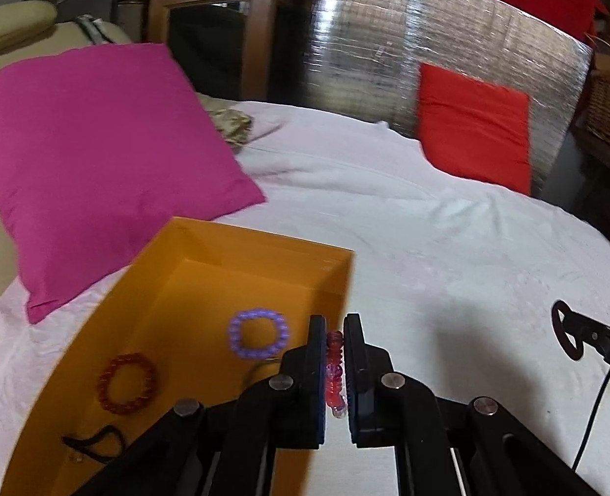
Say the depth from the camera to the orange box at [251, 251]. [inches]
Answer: 12.3
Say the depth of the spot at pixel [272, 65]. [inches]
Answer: 30.9
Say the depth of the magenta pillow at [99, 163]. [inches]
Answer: 11.1
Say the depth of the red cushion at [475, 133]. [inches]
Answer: 28.8
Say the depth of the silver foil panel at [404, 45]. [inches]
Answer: 30.2
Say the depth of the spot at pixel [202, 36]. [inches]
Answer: 27.1
